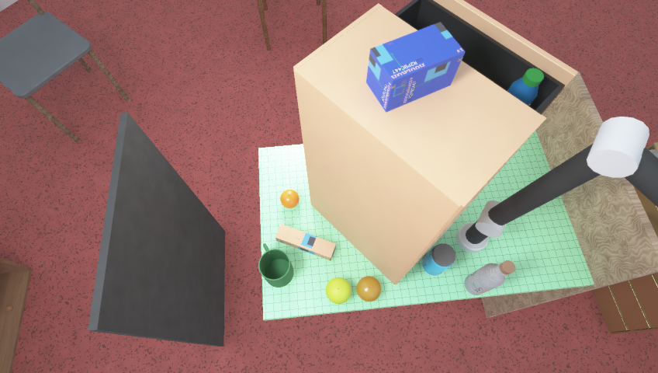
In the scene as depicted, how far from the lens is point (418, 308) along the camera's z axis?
1.878 m

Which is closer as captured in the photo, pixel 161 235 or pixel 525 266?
pixel 525 266

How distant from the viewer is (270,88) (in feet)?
8.008

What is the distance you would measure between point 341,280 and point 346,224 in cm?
15.3

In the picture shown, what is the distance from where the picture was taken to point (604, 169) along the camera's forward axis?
0.613 metres

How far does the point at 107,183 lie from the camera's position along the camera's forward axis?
2169 mm

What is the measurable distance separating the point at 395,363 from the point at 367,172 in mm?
1391

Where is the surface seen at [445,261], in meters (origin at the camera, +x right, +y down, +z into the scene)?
(0.304, 0.196, 1.000)

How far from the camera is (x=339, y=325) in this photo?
184.9 cm

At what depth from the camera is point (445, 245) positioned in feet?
3.341

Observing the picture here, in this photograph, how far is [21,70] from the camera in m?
1.922

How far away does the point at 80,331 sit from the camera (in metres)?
1.843

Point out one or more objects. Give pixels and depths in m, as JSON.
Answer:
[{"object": "bottle", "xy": [488, 277], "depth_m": 0.951}, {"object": "box", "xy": [306, 242], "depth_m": 1.114}, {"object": "jar", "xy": [438, 259], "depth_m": 1.003}]

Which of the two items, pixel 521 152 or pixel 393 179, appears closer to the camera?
pixel 393 179

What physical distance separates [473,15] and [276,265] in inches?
31.68

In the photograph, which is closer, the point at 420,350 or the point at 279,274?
the point at 279,274

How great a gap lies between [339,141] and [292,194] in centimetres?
48.8

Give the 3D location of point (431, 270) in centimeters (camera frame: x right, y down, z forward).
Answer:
(28.5, 23.3, 106.7)
